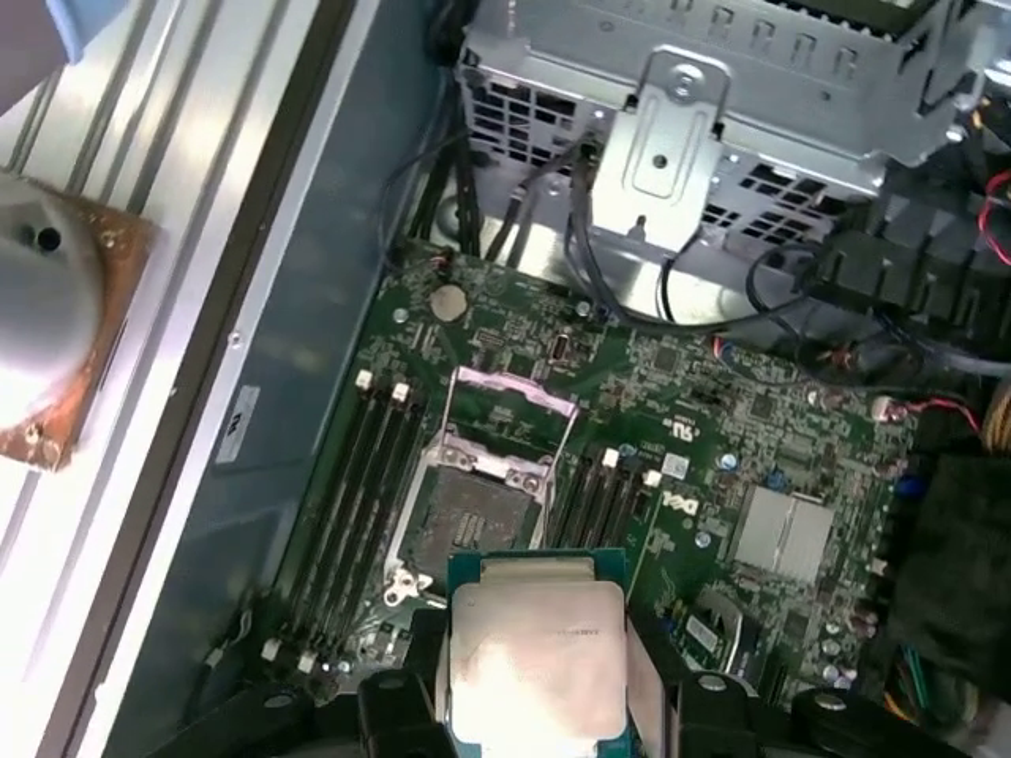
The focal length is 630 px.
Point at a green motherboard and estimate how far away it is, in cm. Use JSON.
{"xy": [738, 482], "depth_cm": 33.9}
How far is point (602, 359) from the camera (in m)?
0.34
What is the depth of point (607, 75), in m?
0.27
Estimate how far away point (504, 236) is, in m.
0.36
